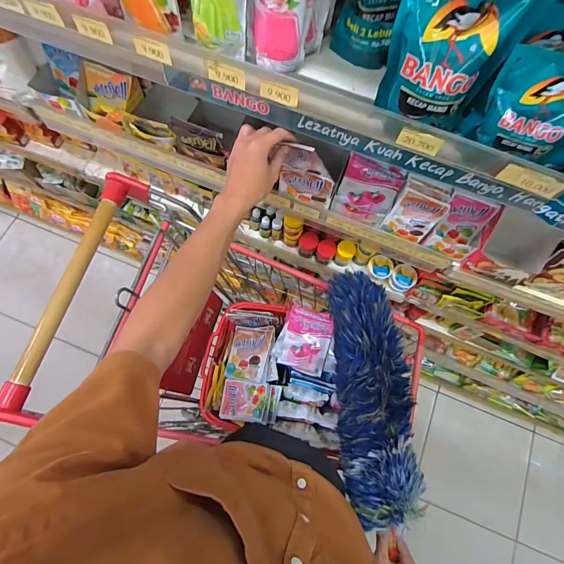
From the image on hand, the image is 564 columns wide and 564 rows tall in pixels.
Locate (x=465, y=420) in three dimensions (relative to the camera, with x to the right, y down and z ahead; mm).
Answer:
(777, 587, 1505)

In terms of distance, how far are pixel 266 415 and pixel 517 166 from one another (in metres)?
0.612

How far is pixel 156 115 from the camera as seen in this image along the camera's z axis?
0.743 metres

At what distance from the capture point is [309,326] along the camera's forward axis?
2.570 feet

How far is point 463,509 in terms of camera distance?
143.3cm

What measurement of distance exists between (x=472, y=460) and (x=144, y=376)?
1.594m

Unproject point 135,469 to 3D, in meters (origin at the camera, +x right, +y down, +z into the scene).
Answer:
(-0.112, 0.143, 0.271)

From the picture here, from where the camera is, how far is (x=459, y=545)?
4.609 ft

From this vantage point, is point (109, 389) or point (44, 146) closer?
point (109, 389)

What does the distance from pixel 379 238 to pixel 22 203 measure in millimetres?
1456

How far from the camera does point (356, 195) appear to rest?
2.141 ft

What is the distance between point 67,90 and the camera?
0.752 metres

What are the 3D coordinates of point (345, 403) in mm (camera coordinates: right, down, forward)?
(108, 206, 602)

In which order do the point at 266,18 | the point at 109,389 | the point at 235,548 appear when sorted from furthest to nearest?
1. the point at 266,18
2. the point at 109,389
3. the point at 235,548

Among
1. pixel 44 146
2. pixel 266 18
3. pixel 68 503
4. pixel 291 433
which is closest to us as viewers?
pixel 68 503

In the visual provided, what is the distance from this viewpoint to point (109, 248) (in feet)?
4.445

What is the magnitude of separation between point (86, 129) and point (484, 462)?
177.6 cm

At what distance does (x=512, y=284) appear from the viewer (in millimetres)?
642

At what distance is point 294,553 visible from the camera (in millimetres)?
369

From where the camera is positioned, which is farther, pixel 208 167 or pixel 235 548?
pixel 208 167

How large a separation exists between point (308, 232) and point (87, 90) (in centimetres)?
52.2

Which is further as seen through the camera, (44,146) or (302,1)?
(44,146)

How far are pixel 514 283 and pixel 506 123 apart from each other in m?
0.360
